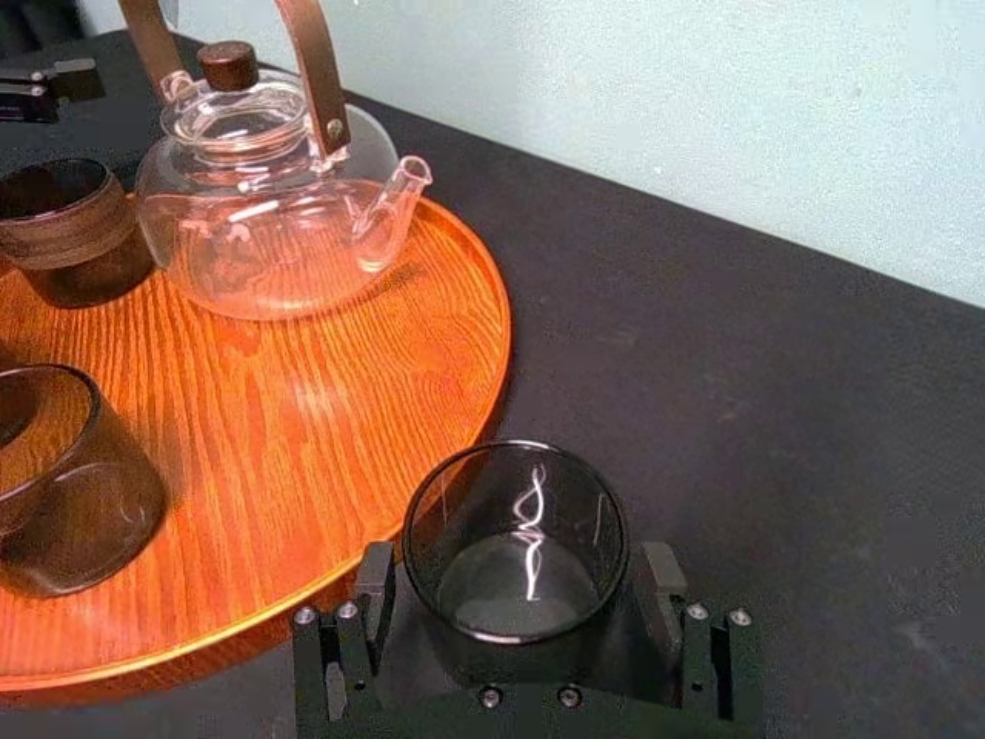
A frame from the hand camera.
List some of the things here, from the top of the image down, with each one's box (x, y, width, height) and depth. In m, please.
1. clear glass teapot: [120, 0, 311, 320], 0.286 m
2. round wooden tray: [0, 200, 511, 502], 0.268 m

